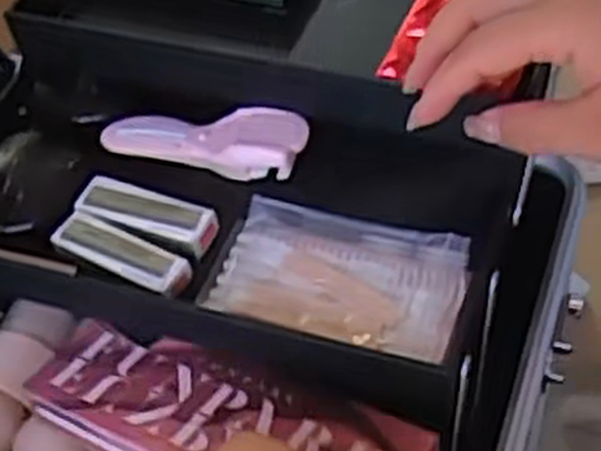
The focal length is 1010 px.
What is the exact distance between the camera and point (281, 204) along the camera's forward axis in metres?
0.469

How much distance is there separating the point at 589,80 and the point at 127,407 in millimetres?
237

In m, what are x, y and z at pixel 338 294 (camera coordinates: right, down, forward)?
(0.017, 0.030, 0.439)

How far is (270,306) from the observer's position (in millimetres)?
437

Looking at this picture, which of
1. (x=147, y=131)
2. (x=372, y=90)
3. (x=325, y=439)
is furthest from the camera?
(x=147, y=131)

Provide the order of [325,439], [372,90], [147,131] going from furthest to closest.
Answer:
[147,131] → [372,90] → [325,439]

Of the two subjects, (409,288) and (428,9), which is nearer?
(409,288)

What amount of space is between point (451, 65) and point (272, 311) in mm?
129

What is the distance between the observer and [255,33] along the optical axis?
523 millimetres

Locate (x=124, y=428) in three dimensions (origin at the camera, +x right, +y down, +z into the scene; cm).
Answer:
(-7.5, 8.7, 43.3)

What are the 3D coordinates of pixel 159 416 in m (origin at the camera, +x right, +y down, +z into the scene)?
(-0.061, 0.083, 0.438)

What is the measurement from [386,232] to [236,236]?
6.9 cm

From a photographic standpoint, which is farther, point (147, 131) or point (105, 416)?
point (147, 131)

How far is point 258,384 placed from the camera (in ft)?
1.449

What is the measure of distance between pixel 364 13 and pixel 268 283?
16.1 cm

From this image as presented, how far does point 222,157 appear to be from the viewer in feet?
1.623

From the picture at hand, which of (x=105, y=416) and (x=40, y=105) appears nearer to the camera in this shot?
(x=105, y=416)

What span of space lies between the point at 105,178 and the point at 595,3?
24.1 centimetres

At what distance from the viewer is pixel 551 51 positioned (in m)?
0.362

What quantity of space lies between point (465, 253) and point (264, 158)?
10.7 centimetres

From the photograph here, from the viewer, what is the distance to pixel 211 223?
0.467 metres

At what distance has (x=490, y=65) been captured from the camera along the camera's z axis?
380mm

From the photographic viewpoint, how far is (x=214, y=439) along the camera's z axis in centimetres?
42.3
